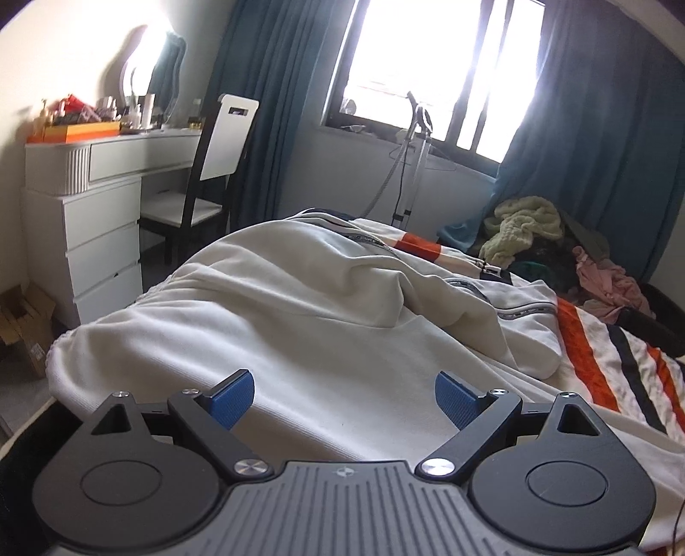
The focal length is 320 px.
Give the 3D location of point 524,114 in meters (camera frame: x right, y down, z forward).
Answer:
(0.930, -0.928, 1.225)

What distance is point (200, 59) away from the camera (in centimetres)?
127.6

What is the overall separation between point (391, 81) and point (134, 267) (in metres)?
1.649

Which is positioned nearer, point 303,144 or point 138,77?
point 138,77

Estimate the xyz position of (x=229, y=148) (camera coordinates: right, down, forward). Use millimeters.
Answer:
(-480, -607, 1145)

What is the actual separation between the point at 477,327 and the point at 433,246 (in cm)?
32.2

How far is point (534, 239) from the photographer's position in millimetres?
1243

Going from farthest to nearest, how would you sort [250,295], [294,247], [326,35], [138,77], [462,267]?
[326,35], [138,77], [462,267], [294,247], [250,295]

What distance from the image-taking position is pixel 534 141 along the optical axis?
1.259m

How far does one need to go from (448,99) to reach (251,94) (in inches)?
44.94

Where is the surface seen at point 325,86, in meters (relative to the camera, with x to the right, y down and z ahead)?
(-0.108, -1.173, 1.490)

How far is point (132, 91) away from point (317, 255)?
1334 millimetres

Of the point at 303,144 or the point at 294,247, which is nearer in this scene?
the point at 294,247

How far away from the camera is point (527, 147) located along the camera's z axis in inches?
50.48

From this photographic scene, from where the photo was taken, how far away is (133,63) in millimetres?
843

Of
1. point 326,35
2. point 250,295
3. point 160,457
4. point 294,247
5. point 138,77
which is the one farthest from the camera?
point 326,35

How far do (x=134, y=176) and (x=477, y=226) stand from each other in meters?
1.547

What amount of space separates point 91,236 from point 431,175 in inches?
63.11

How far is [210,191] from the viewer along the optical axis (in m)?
1.574

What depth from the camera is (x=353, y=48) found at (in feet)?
4.672

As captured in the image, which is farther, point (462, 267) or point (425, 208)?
point (425, 208)

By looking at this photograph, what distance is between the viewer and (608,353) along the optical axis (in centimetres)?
53.8

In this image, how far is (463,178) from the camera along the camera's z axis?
1.543m
